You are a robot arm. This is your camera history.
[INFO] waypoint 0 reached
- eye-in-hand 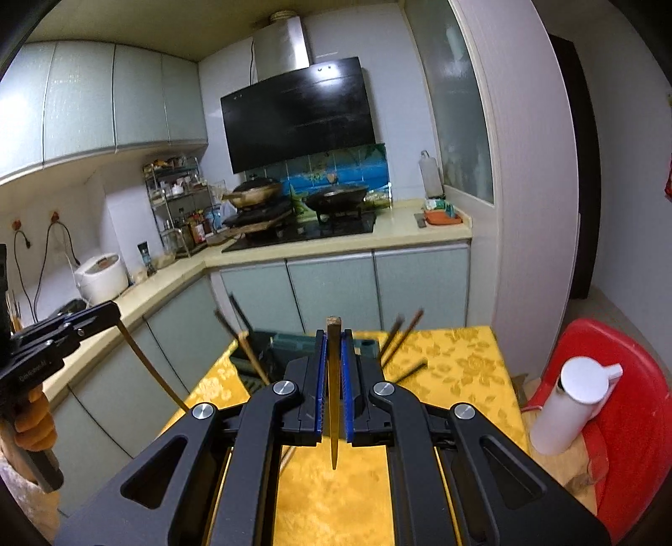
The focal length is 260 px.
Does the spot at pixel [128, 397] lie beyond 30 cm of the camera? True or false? True
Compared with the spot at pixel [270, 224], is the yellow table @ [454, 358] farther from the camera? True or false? False
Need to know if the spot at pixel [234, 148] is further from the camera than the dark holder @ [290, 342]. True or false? True
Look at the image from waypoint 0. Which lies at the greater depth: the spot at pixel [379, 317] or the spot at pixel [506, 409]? The spot at pixel [379, 317]
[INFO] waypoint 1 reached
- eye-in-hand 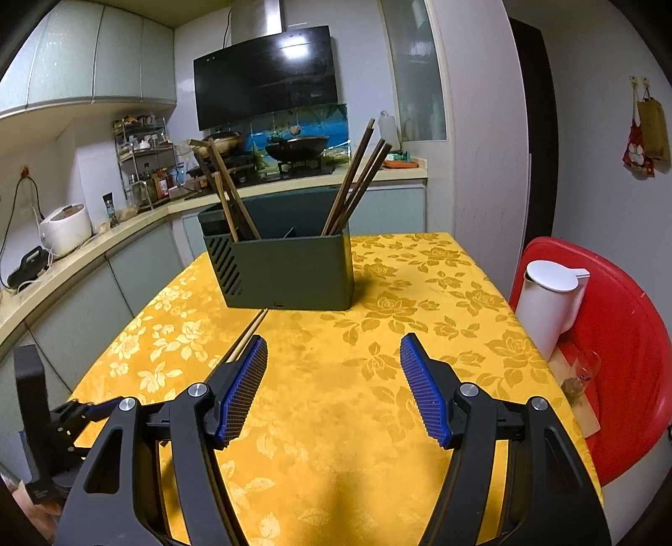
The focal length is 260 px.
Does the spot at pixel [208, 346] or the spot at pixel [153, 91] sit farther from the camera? The spot at pixel [153, 91]
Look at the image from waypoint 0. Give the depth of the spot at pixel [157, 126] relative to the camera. 99.3 cm
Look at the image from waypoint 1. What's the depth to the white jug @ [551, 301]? 38.0 cm
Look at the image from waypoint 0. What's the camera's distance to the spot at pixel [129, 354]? 67.8 cm
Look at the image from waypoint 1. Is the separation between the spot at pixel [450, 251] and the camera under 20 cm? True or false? False
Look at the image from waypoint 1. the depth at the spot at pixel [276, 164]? 147.0 cm
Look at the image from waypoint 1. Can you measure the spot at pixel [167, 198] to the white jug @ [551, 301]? 175.7 cm
